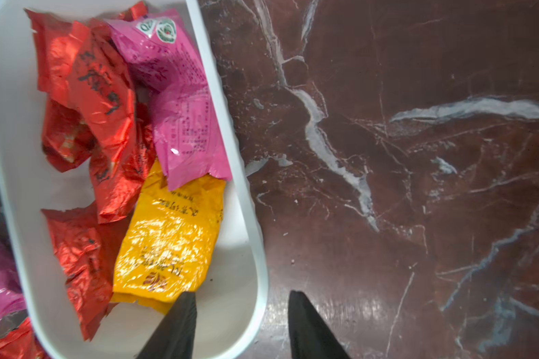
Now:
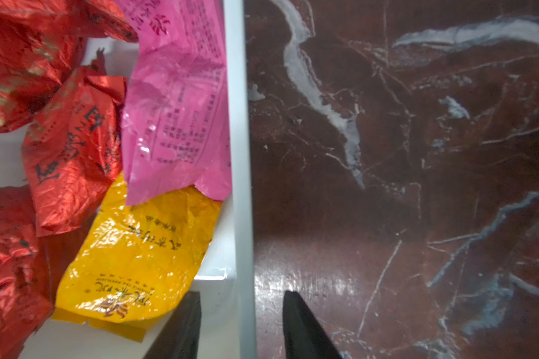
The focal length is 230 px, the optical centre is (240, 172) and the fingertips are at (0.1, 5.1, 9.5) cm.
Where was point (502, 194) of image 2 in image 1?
[493, 232]
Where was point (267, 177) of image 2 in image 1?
[298, 224]
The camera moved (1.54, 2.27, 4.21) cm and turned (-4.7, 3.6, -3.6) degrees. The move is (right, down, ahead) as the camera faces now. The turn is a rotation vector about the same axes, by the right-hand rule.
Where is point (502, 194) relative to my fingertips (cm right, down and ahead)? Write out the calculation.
Same point in image 1: (493, 232)
Lens distortion: small
Without the rotation = (493, 232) rotated by (4.7, -3.6, 3.6) degrees = (455, 223)
Disparity in x = 455 - 502 = -47 px
Pixels from centre = 455 - 240 = 215 px
Depth = (focal length * move right - pixels from centre * move ahead) / disparity = (230 * 1.54 - 215 * 4.21) / (-47) = (354.2 - 905.15) / (-47) = -550.95 / (-47) = 11.7 cm
Right of the camera = (x - centre x) * depth / focal length = (502 - 240) * 11.7 / 230 = 13.3 cm
Down from the camera = (y - centre y) * depth / focal length = (194 - 172) * 11.7 / 230 = 1.1 cm
From the fingertips = (right, down, depth) - fingertips = (13.3, 1.1, 11.7) - (0.1, 5.1, 9.5) = (13.2, -4.0, 2.2) cm
Would closing now pinch that exact spot? no
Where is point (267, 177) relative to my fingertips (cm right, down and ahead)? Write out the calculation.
Same point in image 1: (298, 224)
Lens distortion: small, but non-square pixels can throw off triangulation
Estimated depth ~ 14.0 cm
Right of the camera = (x - centre x) * depth / focal length = (267 - 240) * 14.0 / 230 = 1.6 cm
Down from the camera = (y - centre y) * depth / focal length = (177 - 172) * 14.0 / 230 = 0.3 cm
From the fingertips = (right, down, depth) - fingertips = (1.6, 0.3, 14.0) - (0.1, 5.1, 9.5) = (1.5, -4.8, 4.5) cm
Would closing now pinch that exact spot? no
